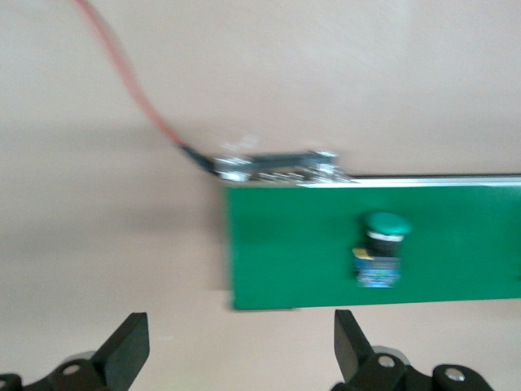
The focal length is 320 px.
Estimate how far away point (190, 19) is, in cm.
32.4
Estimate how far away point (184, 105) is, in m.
0.352
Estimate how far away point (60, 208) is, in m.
0.382
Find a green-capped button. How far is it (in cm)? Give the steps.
Pixel: (384, 223)
Endpoints: (365, 224), (409, 224)
Size in pixels = 409 - 365 = 44 px
Physical size: about 4.9 cm
Depth = focal length * physical size / size in pixels = 320 * 4.9 / 44 = 35.6 cm
